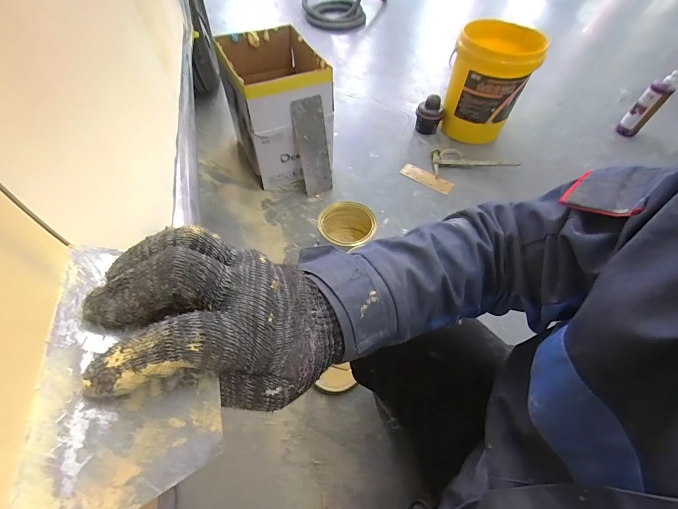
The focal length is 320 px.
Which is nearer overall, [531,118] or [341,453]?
[341,453]

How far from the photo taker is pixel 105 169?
46.9 centimetres

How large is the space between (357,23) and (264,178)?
4.884 ft

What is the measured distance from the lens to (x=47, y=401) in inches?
5.39

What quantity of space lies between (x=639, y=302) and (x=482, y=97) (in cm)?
118.6

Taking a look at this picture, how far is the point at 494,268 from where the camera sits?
0.292 metres

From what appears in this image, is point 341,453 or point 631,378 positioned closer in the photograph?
point 631,378

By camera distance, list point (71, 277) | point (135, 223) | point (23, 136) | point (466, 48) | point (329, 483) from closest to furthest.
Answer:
point (71, 277) → point (23, 136) → point (135, 223) → point (329, 483) → point (466, 48)

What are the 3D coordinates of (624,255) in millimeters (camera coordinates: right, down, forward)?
(174, 1, 193)

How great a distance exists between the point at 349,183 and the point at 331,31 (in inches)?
58.75

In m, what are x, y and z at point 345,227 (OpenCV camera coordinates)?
(0.021, -0.085, 1.012)

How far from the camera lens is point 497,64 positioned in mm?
1052

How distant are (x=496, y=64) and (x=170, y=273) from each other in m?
1.255

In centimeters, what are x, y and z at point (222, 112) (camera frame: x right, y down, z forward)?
(-51.2, -62.7, 140.1)

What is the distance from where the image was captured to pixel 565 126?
138.7 cm

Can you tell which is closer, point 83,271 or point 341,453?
point 83,271

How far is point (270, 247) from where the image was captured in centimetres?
100.2

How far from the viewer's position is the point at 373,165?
1.210m

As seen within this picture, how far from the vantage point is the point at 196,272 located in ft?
0.538

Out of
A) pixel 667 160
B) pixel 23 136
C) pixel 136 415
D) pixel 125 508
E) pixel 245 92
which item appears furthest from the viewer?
pixel 667 160

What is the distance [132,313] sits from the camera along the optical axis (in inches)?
6.34

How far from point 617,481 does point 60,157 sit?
0.663 meters

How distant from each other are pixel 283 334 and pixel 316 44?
2.516 m
